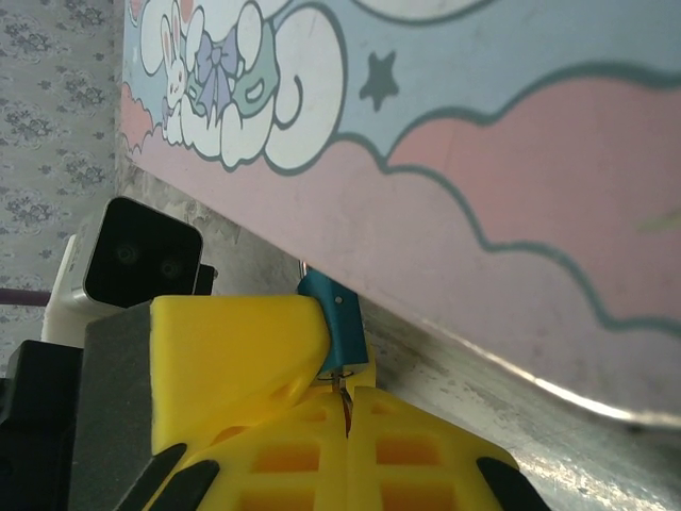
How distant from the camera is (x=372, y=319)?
154 mm

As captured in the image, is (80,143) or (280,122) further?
(80,143)

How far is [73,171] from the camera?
0.588m

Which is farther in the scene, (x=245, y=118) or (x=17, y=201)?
(x=17, y=201)

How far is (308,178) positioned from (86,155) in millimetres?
648

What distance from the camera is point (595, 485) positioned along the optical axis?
9.4 centimetres

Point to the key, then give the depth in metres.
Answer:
[343,386], 0.097 metres

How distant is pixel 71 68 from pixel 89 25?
7.4 centimetres

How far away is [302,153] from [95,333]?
0.073 m

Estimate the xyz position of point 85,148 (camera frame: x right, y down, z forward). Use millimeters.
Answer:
(-372, -156, 597)

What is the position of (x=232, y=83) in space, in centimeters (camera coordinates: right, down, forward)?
(-2.6, -4.0, 9.7)

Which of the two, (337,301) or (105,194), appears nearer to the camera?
(337,301)

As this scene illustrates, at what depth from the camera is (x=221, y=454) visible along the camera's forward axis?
0.066 metres

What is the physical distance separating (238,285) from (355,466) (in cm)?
19.6

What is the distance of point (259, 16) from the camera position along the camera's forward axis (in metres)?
0.087

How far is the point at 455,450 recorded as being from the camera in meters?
0.066

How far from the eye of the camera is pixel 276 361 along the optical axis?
84mm

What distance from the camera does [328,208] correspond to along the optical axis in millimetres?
75
